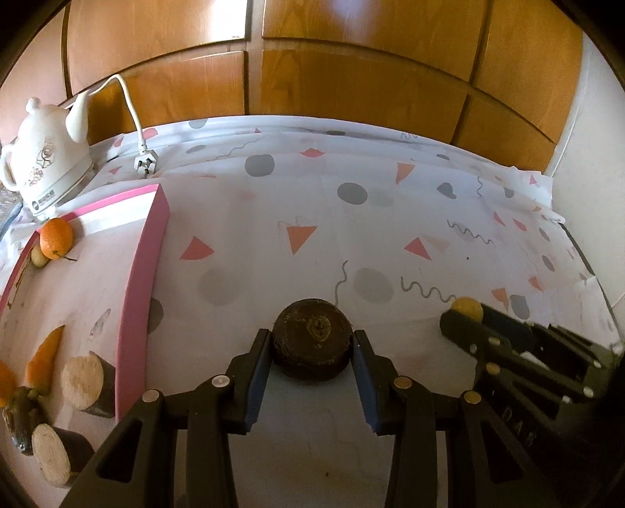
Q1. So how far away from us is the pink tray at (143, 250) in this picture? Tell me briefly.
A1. Looks like 0.121 meters.

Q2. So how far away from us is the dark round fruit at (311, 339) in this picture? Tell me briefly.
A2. Looks like 0.107 meters.

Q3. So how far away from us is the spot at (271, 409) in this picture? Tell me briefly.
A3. Looks like 0.101 meters.

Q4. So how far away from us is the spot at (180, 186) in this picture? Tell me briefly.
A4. Looks like 0.196 meters.

